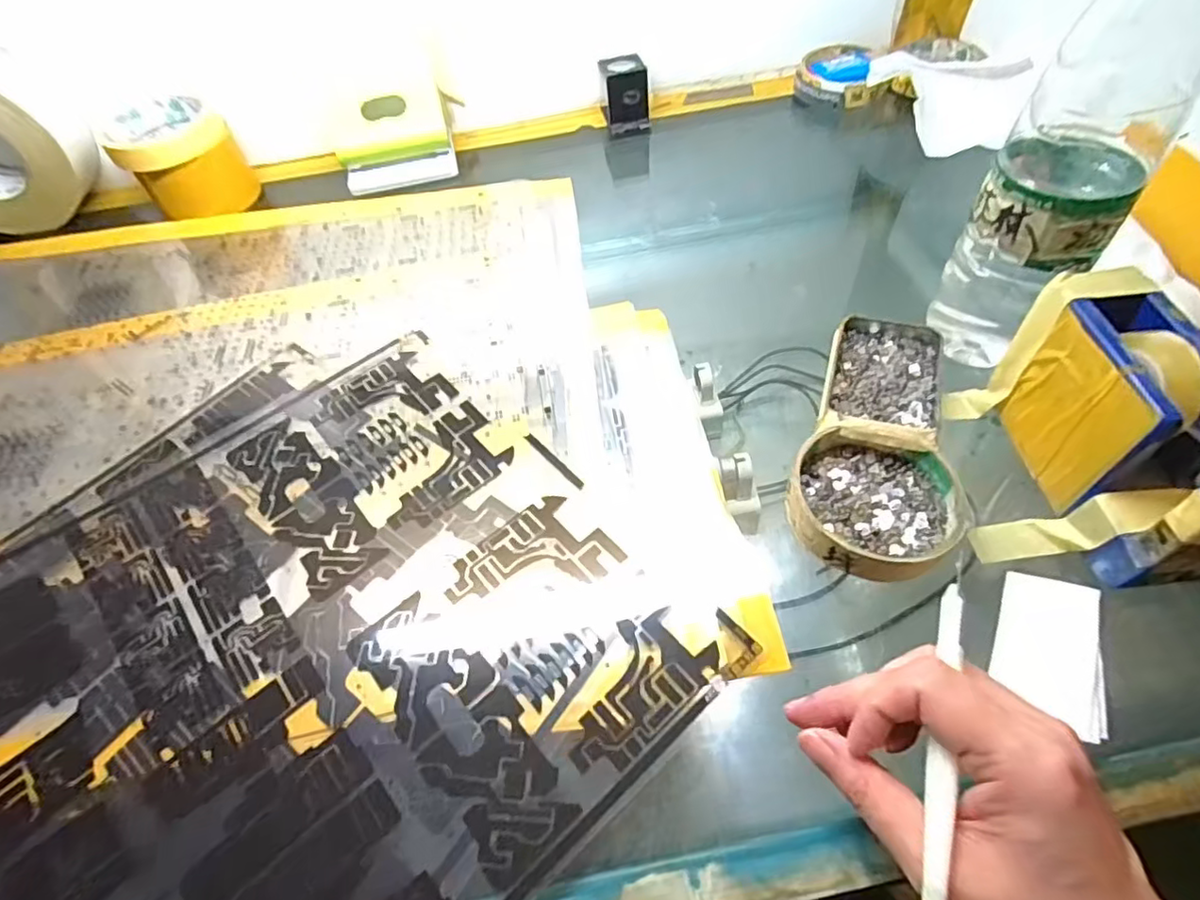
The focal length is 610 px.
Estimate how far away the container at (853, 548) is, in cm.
31.0
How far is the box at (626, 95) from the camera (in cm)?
57.2
